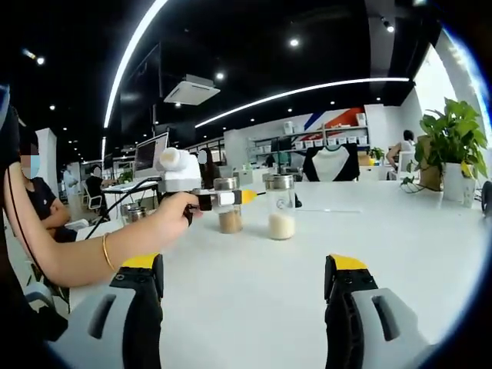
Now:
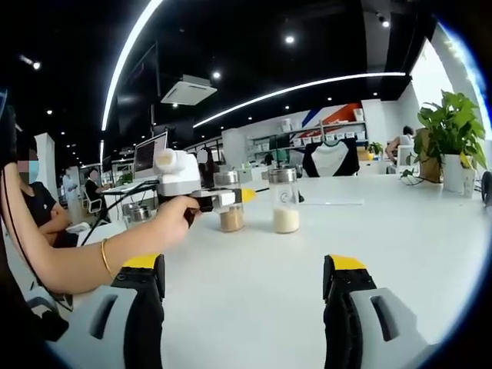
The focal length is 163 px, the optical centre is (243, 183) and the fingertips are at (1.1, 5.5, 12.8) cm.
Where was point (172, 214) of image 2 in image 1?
[173, 211]
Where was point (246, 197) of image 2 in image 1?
[246, 199]
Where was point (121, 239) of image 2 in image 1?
[122, 234]
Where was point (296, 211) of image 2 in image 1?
[292, 217]
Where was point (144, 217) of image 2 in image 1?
[142, 218]
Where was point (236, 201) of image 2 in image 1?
[235, 203]
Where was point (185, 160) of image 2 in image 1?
[187, 158]
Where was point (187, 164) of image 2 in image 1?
[188, 163]
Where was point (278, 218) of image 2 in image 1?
[275, 224]
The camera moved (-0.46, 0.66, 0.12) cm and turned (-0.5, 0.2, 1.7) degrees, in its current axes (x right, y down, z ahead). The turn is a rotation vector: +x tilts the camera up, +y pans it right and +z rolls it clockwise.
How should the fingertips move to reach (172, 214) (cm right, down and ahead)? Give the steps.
Match in image 1: (173, 211)
Lens distortion: small
Without the rotation = (173, 211) rotated by (0.5, -0.2, -1.7) degrees = (173, 212)
Parallax in y = 212 - 214 = -2 px, too small to triangulate
Estimated depth ~ 21.5 cm
Right of the camera ~ -10.2 cm
Down from the camera ~ 4.4 cm
From the fingertips = (right, down, depth) - fingertips = (-10.2, 4.4, 21.5) - (1.1, 5.5, 12.8) = (-11.3, -1.1, 8.7) cm
Would closing now pinch that exact spot? no
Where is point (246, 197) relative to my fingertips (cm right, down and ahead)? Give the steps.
Match in image 1: (246, 199)
Lens distortion: small
Without the rotation = (246, 199) rotated by (0.5, -0.2, -1.7) degrees = (246, 197)
Parallax in x = 246 - 246 = 0 px, too small to triangulate
Estimated depth ~ 30.4 cm
Right of the camera = (x - centre x) * depth / focal length = (246 - 243) * 30.4 / 163 = 0.6 cm
Down from the camera = (y - centre y) * depth / focal length = (197 - 183) * 30.4 / 163 = 2.6 cm
From the fingertips = (right, down, depth) - fingertips = (0.6, 2.6, 30.4) - (1.1, 5.5, 12.8) = (-0.5, -2.9, 17.6) cm
Would closing now pinch that exact spot? no
